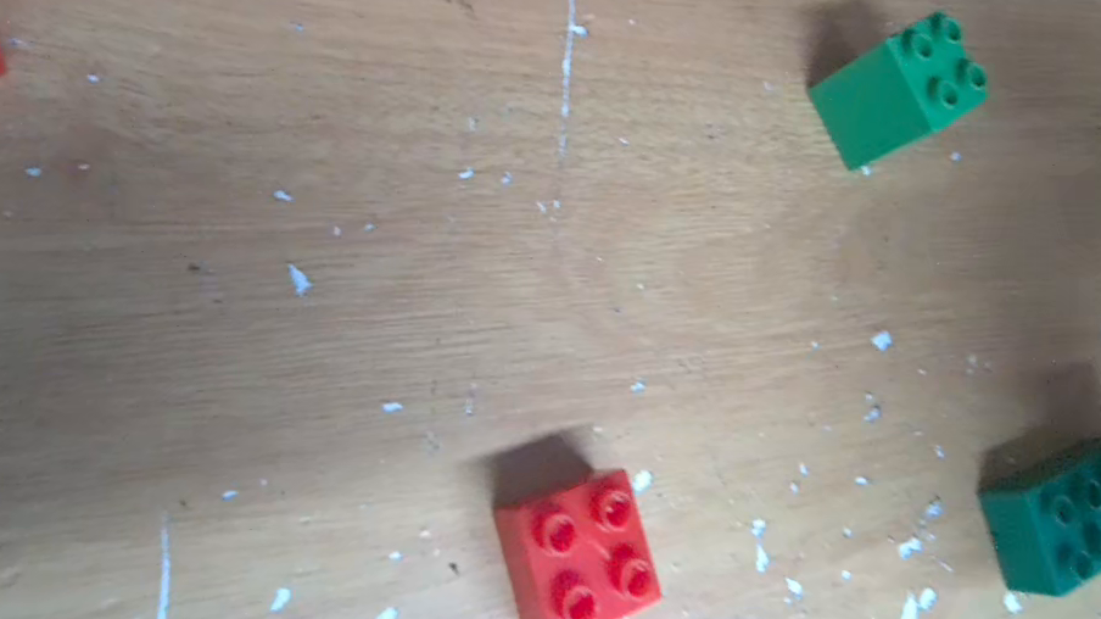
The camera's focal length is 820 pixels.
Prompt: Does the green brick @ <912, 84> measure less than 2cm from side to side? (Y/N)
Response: N

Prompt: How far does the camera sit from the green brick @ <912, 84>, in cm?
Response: 26.1cm

